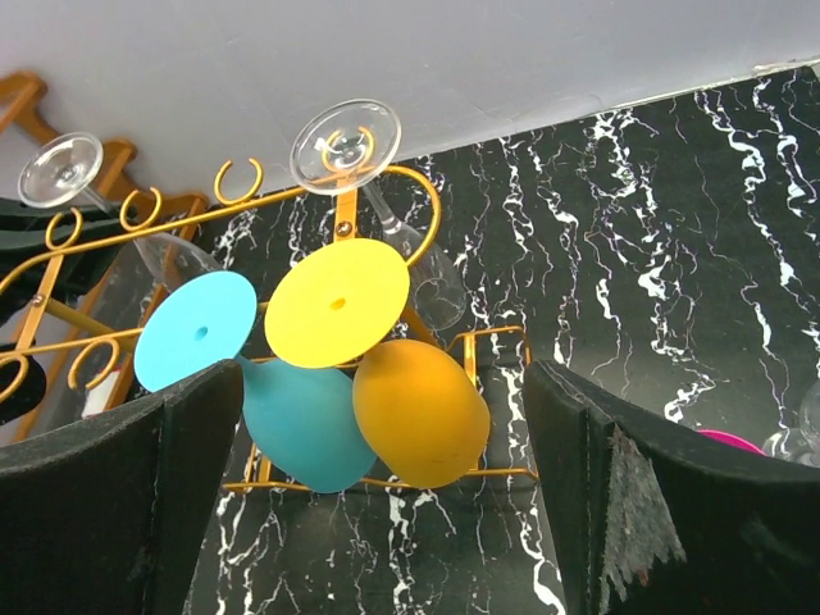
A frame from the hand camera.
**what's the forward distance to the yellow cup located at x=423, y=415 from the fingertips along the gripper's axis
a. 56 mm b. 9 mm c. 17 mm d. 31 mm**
a.

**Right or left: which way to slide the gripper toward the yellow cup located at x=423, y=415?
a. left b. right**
b.

